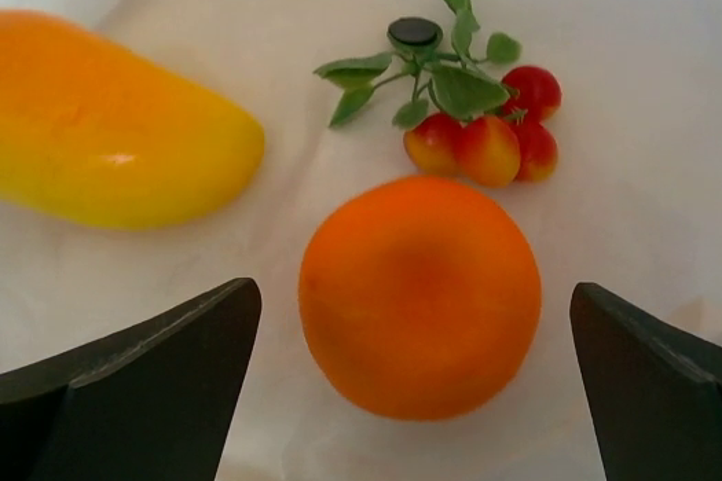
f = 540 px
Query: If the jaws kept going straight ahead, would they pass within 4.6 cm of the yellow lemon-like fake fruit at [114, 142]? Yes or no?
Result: no
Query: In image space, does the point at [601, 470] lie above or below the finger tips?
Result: below
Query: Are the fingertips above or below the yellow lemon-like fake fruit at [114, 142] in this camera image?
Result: below
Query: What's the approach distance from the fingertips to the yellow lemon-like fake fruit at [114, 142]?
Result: 5.1 cm
